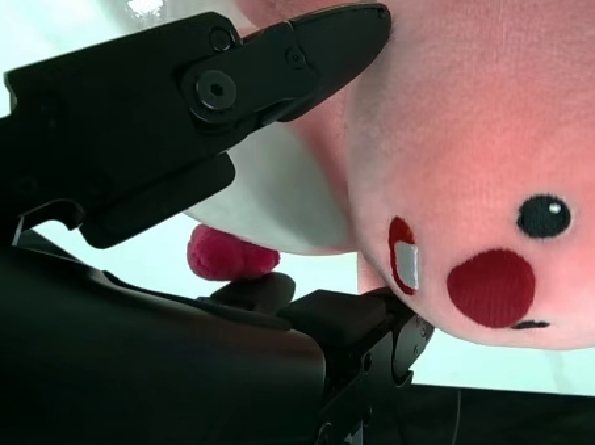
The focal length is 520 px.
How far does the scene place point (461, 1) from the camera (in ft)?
0.39

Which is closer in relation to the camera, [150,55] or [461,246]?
[150,55]

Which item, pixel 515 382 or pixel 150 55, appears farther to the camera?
pixel 515 382

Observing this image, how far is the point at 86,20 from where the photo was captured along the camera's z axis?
20.9cm

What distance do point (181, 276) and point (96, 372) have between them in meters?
0.33

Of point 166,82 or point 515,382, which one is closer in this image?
point 166,82

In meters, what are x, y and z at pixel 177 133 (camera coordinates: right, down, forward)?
(-0.019, -0.014, 0.084)

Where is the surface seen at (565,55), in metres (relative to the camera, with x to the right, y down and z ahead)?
(0.060, -0.037, 0.111)

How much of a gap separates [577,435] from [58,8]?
742 millimetres

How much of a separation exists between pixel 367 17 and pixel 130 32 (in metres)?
0.12

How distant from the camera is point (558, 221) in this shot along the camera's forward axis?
0.12 metres

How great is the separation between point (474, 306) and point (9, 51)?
0.742 feet

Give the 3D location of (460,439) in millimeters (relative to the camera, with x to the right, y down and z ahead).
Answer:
(238, 317, 736)

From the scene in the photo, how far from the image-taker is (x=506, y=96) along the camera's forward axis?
11.4 centimetres

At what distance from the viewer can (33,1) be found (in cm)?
20.9

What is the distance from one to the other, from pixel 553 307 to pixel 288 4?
0.328 feet

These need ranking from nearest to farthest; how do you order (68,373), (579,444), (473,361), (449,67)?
(68,373) < (449,67) < (473,361) < (579,444)

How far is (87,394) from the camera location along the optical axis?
0.06 m

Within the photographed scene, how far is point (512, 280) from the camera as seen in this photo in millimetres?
119

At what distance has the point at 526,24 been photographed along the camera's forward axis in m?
0.11

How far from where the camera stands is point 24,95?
2.91 inches

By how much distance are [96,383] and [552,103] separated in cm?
10.5

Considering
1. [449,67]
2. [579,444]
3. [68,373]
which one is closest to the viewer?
[68,373]
